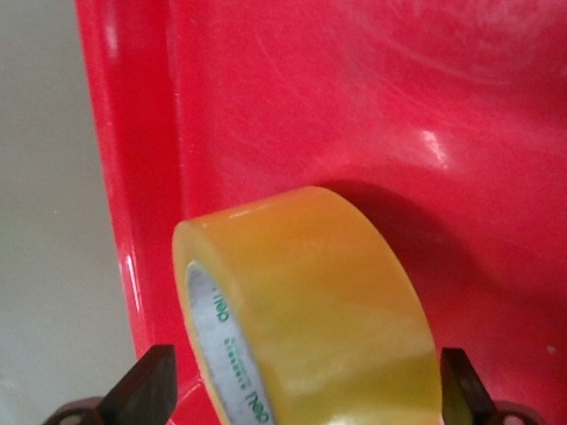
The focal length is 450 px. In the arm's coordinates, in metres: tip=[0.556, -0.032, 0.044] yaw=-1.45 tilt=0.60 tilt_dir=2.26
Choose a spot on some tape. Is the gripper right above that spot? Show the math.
Tape: pixel (308, 326)
Spot straight below the gripper: (367, 293)
Gap right in the image ≈ 0.017 m (as if seen from straight overhead; perspective puts the point's pixel left of the landing spot)
Gap up in the image ≈ 0.042 m (as if seen from straight overhead; perspective puts the point's pixel below the landing spot)
Image right, in the arm's axes = (cos(yaw), sin(yaw)) = (cos(-1.45), sin(-1.45)) = (0.121, -0.993)
Image up, in the arm's axes = (-sin(yaw), cos(yaw)) = (0.993, 0.121)
Move = gap right · image right + gap up · image up = 0.017 · (0.121, -0.993) + 0.042 · (0.993, 0.121) = (0.044, -0.012) m
Goal = tip + move = (0.556, -0.032) + (0.044, -0.012) = (0.600, -0.044) m
Length of the move = √(0.044² + (-0.012)²) = 0.046 m
Lined up (within 0.02 m)? 0.046 ≥ 0.02, so no
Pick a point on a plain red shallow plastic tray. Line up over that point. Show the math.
Plain red shallow plastic tray: pixel (494, 79)
Spot straight below the gripper: (367, 293)
Gap right in the image ≈ 0.043 m
Gap up in the image ≈ 0.097 m
Image right, in the arm's axes = (cos(yaw), sin(yaw)) = (cos(-1.45), sin(-1.45)) = (0.121, -0.993)
Image up, in the arm's axes = (-sin(yaw), cos(yaw)) = (0.993, 0.121)
Move = gap right · image right + gap up · image up = 0.043 · (0.121, -0.993) + 0.097 · (0.993, 0.121) = (0.102, -0.031) m
Goal = tip + move = (0.556, -0.032) + (0.102, -0.031) = (0.658, -0.063) m
Length of the move = √(0.102² + (-0.031)²) = 0.107 m
Lined up to begin with (within 0.02 m)? 0.107 ≥ 0.02, so no
